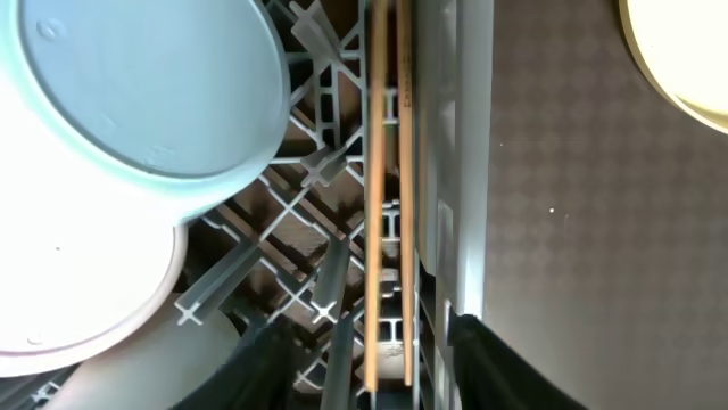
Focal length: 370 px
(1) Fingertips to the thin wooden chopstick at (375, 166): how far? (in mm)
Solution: 109
